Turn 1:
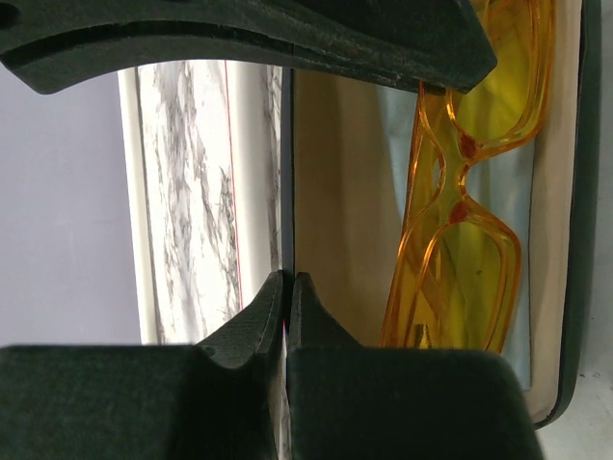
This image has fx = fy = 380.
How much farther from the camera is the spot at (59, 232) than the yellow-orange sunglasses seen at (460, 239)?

About 410 mm.

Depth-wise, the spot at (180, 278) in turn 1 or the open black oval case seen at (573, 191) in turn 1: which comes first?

The open black oval case seen at (573, 191) in turn 1.

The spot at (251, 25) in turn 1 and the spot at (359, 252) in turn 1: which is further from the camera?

The spot at (359, 252) in turn 1.

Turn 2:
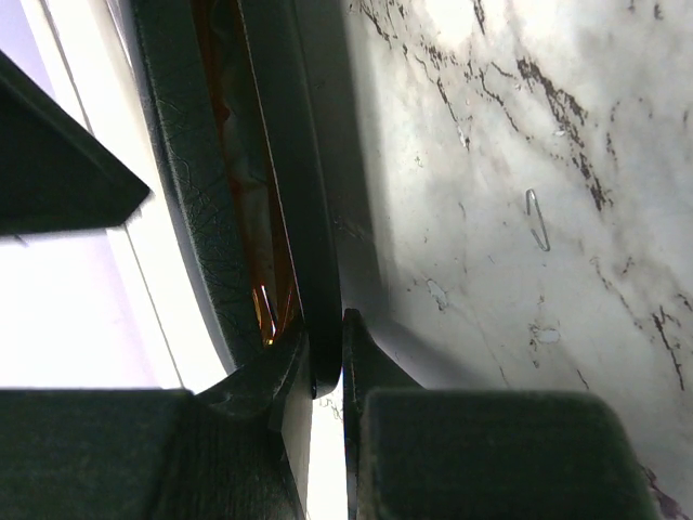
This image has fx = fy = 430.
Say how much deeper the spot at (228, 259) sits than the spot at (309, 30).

About 20 mm.

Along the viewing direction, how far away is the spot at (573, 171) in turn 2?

About 75 mm.

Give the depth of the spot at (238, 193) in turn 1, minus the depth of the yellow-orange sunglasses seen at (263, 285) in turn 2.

123 mm.

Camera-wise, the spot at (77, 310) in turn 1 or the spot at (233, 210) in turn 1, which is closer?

The spot at (233, 210) in turn 1.

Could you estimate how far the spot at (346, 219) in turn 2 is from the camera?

About 139 mm.

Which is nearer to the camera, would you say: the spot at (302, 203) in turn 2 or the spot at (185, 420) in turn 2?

The spot at (185, 420) in turn 2.

